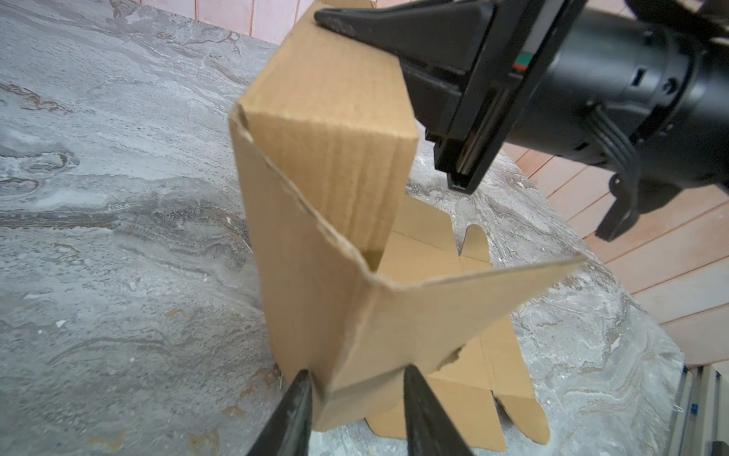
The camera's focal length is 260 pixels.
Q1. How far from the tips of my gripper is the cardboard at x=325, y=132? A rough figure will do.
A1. About 81 millimeters.

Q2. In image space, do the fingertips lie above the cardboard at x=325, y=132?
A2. No.

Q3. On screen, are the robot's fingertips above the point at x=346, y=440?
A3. Yes.

